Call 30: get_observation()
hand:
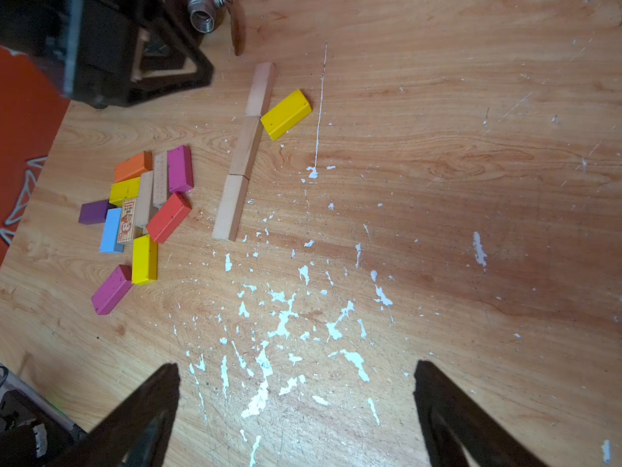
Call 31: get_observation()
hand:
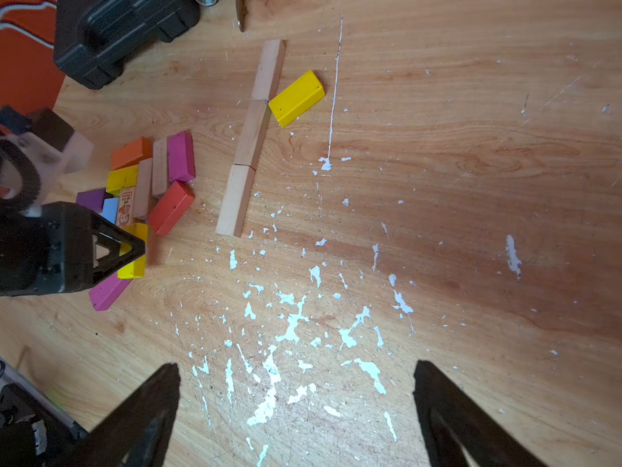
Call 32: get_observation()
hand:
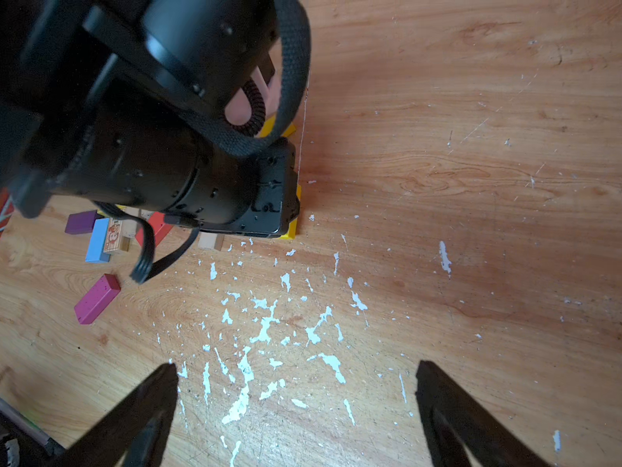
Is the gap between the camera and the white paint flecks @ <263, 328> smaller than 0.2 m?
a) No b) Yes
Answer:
a) No
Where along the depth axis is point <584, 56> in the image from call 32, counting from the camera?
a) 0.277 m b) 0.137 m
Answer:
a) 0.277 m
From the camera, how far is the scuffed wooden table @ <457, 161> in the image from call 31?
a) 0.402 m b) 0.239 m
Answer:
b) 0.239 m
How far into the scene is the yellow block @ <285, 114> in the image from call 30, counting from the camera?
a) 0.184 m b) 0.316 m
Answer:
b) 0.316 m
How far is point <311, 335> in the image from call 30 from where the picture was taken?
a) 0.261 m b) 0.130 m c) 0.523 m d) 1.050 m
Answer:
a) 0.261 m
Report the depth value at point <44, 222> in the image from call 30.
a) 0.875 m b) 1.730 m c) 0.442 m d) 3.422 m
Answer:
c) 0.442 m
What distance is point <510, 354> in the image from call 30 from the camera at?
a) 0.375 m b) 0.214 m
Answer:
b) 0.214 m
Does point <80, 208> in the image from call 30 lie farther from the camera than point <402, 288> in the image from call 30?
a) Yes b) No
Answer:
a) Yes
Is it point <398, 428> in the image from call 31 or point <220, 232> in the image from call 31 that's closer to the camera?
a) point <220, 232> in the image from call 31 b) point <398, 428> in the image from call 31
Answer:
b) point <398, 428> in the image from call 31
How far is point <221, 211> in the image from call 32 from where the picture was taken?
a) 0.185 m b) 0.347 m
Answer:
a) 0.185 m
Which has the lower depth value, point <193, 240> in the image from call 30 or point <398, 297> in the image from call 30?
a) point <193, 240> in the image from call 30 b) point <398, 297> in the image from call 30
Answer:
b) point <398, 297> in the image from call 30
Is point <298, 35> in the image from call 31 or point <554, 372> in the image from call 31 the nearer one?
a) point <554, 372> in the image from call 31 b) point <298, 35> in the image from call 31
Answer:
a) point <554, 372> in the image from call 31
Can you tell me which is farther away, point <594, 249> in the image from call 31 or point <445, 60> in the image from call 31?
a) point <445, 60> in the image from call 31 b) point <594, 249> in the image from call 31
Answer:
a) point <445, 60> in the image from call 31
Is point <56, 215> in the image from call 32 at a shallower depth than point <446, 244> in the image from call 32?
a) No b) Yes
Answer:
a) No
